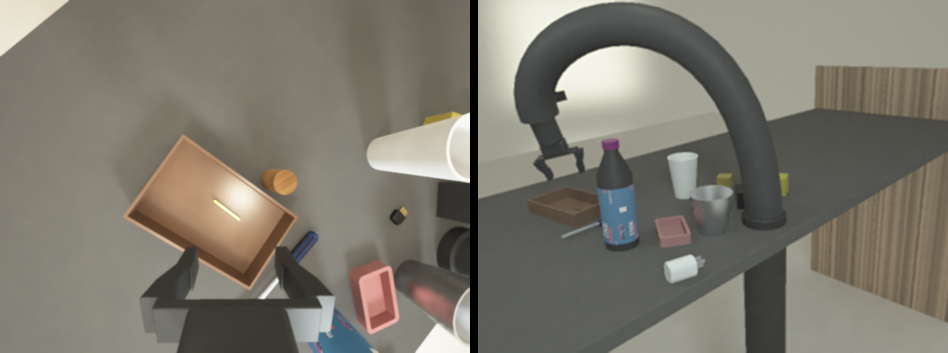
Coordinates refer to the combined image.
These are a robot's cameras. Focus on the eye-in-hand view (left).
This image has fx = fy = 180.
Distance to the screwdriver at (297, 255) exceeds distance to the surface at (107, 221) by how much? A rough figure will do. Reply in plain English. The screwdriver at (297, 255) sits 34 millimeters further back.
Give an estimate of the distance between the plug at (398, 216) and the cup at (426, 150). A rough figure will do. Reply in plain English. Roughly 132 millimeters.
Check whether the distance from the camera to the surface at (185, 87) is below 430 millimeters. Write 1 for yes and 0 for no. 1
